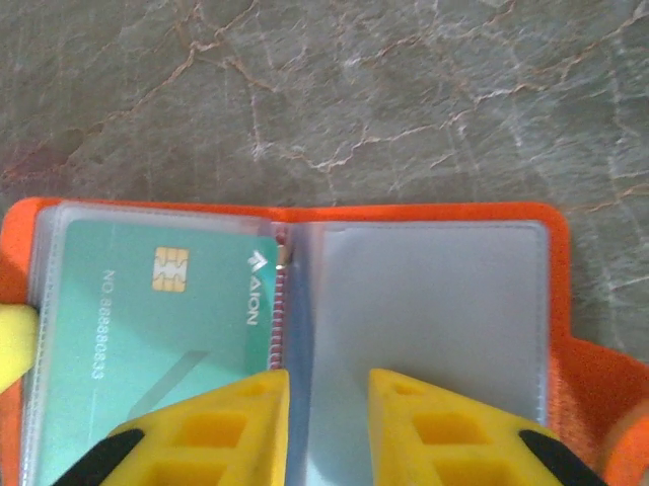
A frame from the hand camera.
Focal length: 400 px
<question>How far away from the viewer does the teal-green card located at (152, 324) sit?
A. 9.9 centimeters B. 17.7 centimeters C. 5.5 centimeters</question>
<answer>A. 9.9 centimeters</answer>
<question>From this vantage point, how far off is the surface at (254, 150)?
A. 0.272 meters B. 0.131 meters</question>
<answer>B. 0.131 meters</answer>
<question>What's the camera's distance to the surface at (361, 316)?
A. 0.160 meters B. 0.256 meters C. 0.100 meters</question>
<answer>C. 0.100 meters</answer>
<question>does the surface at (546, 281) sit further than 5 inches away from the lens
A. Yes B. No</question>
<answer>B. No</answer>
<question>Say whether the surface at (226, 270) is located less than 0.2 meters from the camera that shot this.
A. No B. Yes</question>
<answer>B. Yes</answer>
